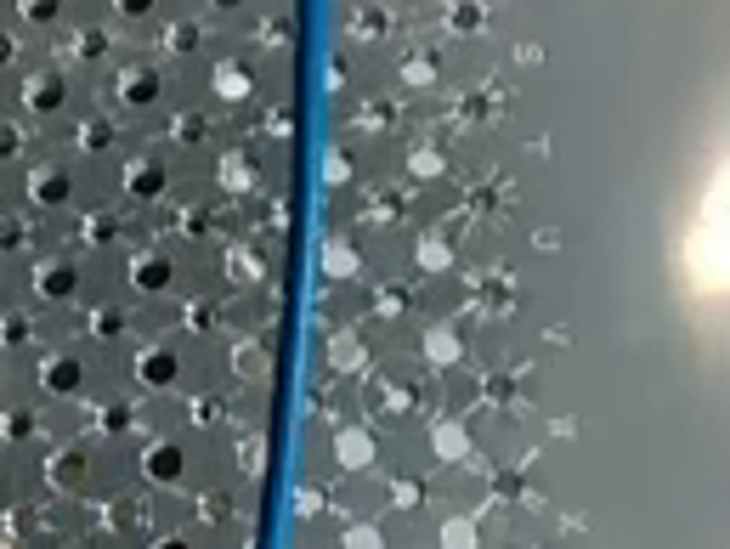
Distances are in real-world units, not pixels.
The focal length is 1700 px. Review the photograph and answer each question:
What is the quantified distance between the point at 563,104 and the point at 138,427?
0.112 metres

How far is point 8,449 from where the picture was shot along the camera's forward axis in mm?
344

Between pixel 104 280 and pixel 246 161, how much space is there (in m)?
0.039

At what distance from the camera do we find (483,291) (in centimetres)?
35.7

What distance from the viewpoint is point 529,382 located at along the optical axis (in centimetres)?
35.3

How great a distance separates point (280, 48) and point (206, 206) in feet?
0.124

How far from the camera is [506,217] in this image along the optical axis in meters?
0.361

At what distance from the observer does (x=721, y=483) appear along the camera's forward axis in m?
0.351

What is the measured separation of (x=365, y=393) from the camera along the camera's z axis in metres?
0.351

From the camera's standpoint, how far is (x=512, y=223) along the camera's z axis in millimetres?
360

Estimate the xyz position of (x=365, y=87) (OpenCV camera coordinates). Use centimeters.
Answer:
(0.0, -3.9, 36.5)

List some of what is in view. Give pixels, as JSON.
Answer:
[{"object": "blue cable", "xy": [308, 200]}]

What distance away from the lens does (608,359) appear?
355 mm

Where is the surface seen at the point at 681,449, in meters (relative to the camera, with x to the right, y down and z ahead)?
(0.065, 0.036, 0.352)
